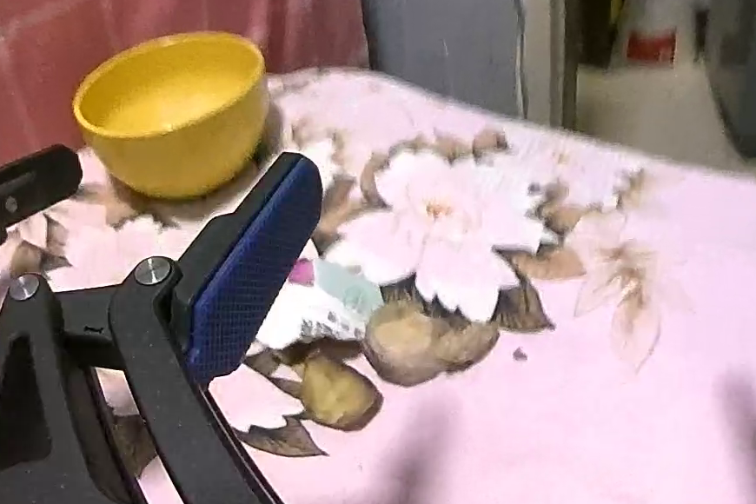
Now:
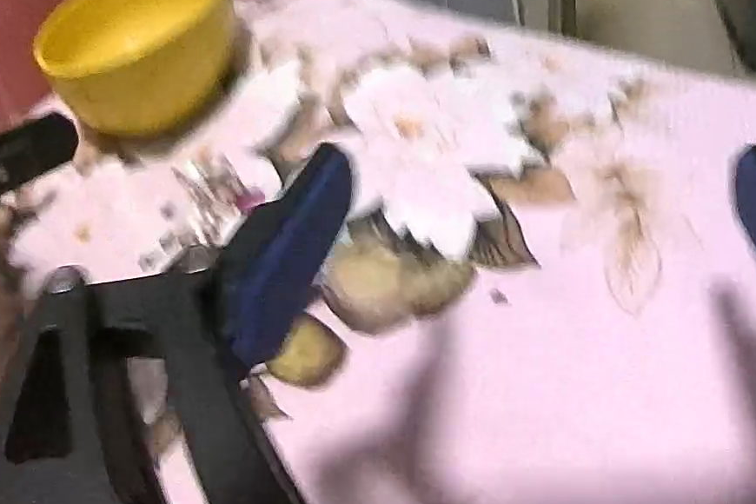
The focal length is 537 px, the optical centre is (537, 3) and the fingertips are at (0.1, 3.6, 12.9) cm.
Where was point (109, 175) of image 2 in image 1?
[142, 231]
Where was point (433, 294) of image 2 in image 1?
[461, 351]
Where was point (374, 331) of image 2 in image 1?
[407, 382]
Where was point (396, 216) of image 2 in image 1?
[427, 285]
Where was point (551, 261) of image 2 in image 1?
[565, 324]
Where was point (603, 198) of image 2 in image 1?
[610, 273]
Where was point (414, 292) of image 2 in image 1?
[443, 350]
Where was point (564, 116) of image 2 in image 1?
[575, 204]
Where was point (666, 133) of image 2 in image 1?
[664, 218]
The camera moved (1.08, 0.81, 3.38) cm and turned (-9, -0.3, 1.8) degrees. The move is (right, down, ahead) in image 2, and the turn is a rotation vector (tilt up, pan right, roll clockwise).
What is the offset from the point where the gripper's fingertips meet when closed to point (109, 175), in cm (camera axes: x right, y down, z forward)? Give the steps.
Match in image 1: (142, 231)
Lens distortion: too large to triangulate
Depth by eye ≈ 21.1 cm
Right of the camera ≈ -23.3 cm
Down from the camera ≈ 9.4 cm
Offset = (right, down, depth) - fingertips = (-23.3, 9.4, 21.1) - (0.1, 3.6, 12.9) = (-23.4, 5.8, 8.2) cm
Between the fingers? no
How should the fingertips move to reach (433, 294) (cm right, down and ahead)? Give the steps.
Match in image 1: (461, 351)
Lens distortion: too large to triangulate
Depth by eye ≈ 16.6 cm
Right of the camera ≈ -3.7 cm
Down from the camera ≈ 10.2 cm
Offset = (right, down, depth) - fingertips = (-3.7, 10.2, 16.6) - (0.1, 3.6, 12.9) = (-3.8, 6.6, 3.7) cm
Between the fingers? no
